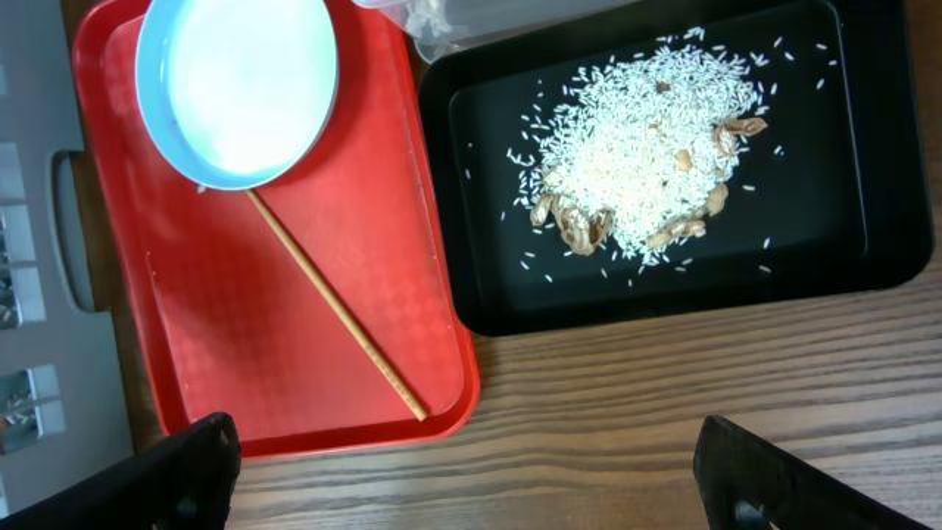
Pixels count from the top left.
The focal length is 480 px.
From the wrist camera view, is the thin wooden stick on the gripper's left side?

Yes.

how far to the red tray at pixel <253, 354> from the fingertips
(Unit: m)

0.367 meters.

left or right to line up w/ the small white bowl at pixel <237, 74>?

Left.

What's the forward offset of the small white bowl from the fingertips along the tool axis? (Unit: m)

0.342 meters.

I'd like the distance from the camera to the thin wooden stick. (Unit: m)

0.388 meters.

Which side of the fingers is the black tray at pixel <839, 200> on, and how far over? (Unit: m)

Right by 0.229 meters.

To aim straight at the small white bowl, how far up or down in the tool frame should the gripper travel? (Unit: m)

Up by 0.051 meters.

